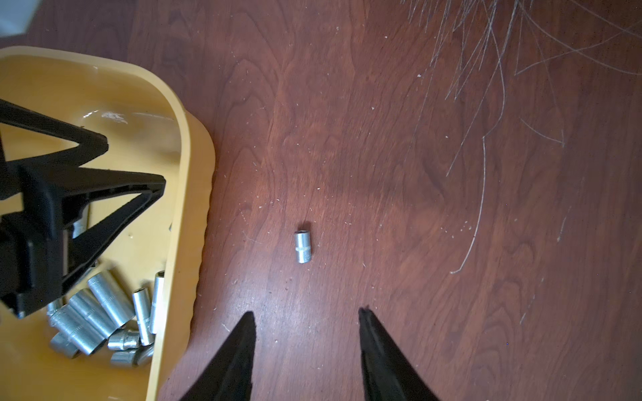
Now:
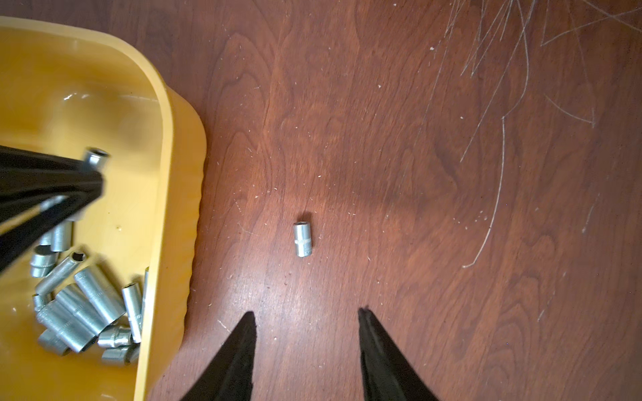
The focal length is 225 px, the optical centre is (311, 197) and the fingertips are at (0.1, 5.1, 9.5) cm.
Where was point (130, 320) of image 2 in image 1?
[139, 324]
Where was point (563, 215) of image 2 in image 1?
[540, 225]
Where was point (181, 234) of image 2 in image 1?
[192, 241]
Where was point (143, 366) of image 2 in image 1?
[156, 366]
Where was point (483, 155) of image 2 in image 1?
[466, 170]
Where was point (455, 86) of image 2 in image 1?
[440, 109]
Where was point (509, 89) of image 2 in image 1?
[488, 112]
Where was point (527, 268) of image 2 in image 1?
[508, 274]
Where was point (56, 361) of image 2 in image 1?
[66, 363]
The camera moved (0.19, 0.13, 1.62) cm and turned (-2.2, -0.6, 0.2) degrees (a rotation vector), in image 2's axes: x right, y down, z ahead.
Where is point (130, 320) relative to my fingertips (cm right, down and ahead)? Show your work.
In image 1: (139, 324)
Lens distortion: small
With the camera's turn undone = (139, 324) rotated by (2.2, 0.6, -0.2) degrees = (147, 312)
Parallax in x = 147 - 130 = 17 px
Pixels from centre = 147 - 311 = -164 px
Depth = (focal length * move right - pixels from centre * move ahead) / parallax = (225 * 0.19 - (-164) * 1.62) / 17 = (42.75 - (-265.68)) / 17 = 308.43 / 17 = 18.1 cm
Right of the camera: about -14.5 cm
Down from the camera: about 9.2 cm
Offset = (right, down, depth) - fingertips = (-14.5, 9.2, 18.1) - (0.1, 5.1, 9.5) = (-14.6, 4.1, 8.6) cm
Between the fingers? no
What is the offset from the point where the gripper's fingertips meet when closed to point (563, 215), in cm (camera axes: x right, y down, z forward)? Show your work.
In image 1: (540, 225)
Lens distortion: small
With the camera's turn undone = (540, 225) rotated by (2.2, 0.6, -0.2) degrees = (544, 216)
Parallax in x = 544 - 563 = -19 px
Pixels from centre = 544 - 311 = 233 px
Depth = (focal length * move right - pixels from centre * move ahead) / parallax = (225 * 0.19 - 233 * 1.62) / (-19) = (42.75 - 377.46) / (-19) = -334.71 / (-19) = 17.6 cm
Right of the camera = (x - centre x) * depth / focal length = (563 - 311) * 17.6 / 225 = 19.7 cm
Down from the camera = (y - centre y) * depth / focal length = (215 - 197) * 17.6 / 225 = 1.4 cm
Offset = (right, down, depth) - fingertips = (19.7, 1.4, 17.6) - (0.1, 5.1, 9.5) = (19.6, -3.7, 8.1) cm
Between the fingers? no
